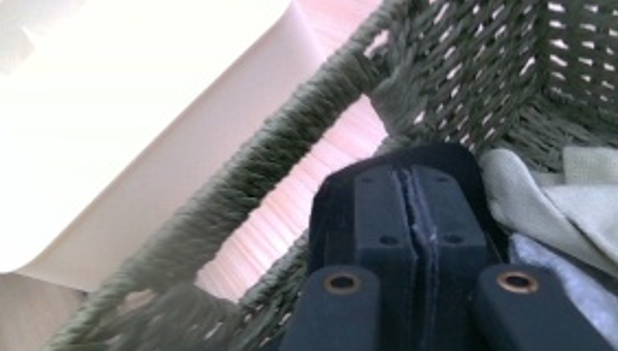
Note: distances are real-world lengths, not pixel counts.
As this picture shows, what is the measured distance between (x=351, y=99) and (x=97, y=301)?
3.50 inches

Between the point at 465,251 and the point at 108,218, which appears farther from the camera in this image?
the point at 108,218

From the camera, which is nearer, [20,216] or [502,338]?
[502,338]

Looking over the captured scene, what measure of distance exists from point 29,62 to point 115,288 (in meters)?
0.347

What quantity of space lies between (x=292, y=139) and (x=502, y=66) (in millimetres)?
106

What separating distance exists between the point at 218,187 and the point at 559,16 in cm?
15.1

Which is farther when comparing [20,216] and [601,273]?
[20,216]

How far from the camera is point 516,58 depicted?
195 millimetres

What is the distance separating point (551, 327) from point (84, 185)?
0.328 m

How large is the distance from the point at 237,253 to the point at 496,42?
0.171 m

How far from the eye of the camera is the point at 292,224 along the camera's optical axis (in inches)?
10.26

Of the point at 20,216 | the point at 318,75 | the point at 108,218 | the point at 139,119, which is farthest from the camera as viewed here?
the point at 139,119

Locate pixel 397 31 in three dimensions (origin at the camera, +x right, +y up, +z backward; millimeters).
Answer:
(27, 44, -143)

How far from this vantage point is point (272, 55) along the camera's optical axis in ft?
0.784

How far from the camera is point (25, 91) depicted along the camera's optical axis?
1.305ft

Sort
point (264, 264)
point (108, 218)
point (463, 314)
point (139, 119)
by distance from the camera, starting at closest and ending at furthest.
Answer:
point (463, 314) < point (108, 218) < point (264, 264) < point (139, 119)

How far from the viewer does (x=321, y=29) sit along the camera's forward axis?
33.4cm

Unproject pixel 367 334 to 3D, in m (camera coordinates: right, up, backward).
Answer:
(0.007, -0.020, -0.060)

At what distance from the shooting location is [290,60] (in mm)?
247

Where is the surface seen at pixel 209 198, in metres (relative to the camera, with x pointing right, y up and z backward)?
(-0.026, -0.006, -0.131)

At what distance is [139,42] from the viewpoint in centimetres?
37.8

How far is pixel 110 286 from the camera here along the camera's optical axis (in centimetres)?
12.9

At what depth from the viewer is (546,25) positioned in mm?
190
